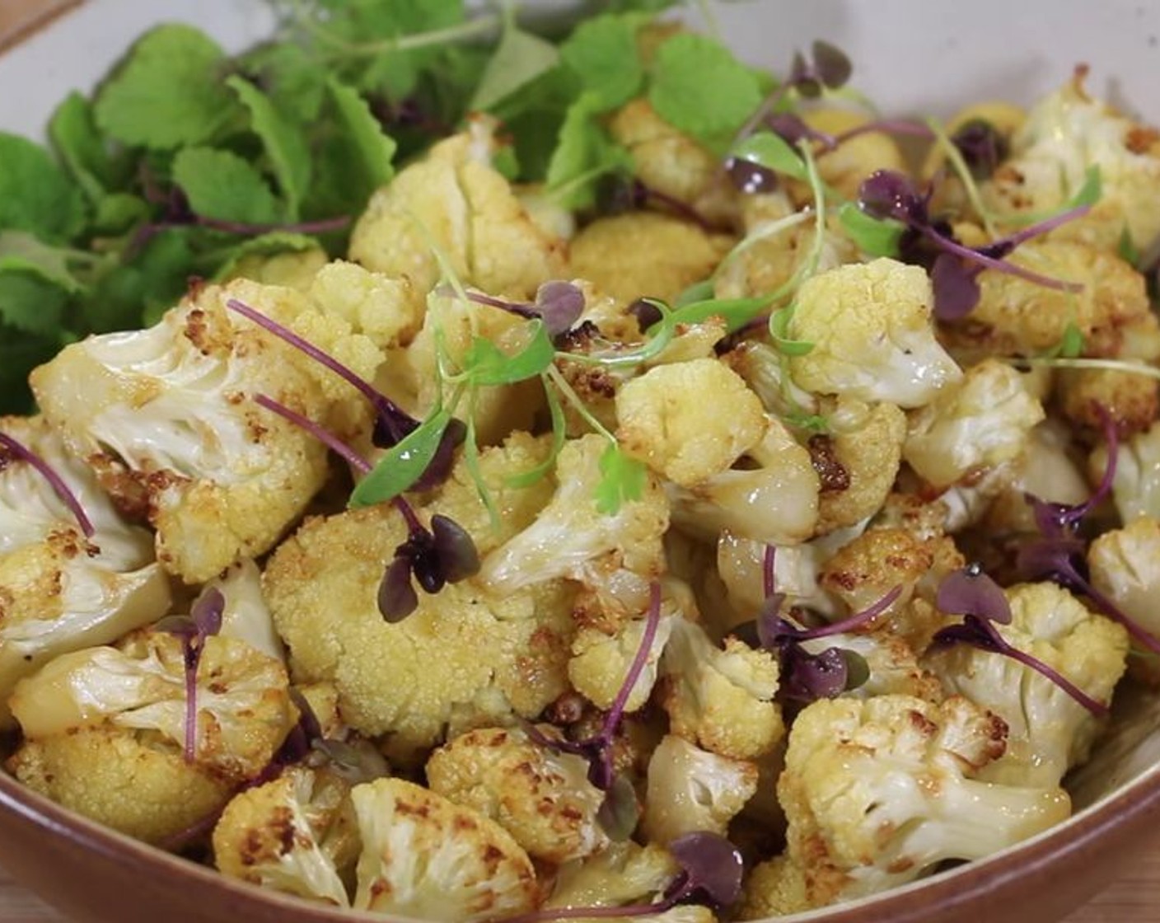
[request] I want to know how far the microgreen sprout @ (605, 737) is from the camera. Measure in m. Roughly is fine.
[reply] Around 0.35m.
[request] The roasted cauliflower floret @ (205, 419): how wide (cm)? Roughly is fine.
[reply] 4cm
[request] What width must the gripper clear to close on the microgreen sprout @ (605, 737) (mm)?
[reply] Around 14mm, I'd say.
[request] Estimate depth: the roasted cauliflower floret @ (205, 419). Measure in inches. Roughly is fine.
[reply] 14in, roughly.
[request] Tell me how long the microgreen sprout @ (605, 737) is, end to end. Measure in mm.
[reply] That's around 37mm.
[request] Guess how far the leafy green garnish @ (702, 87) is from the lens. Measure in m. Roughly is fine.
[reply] Approximately 0.45m.
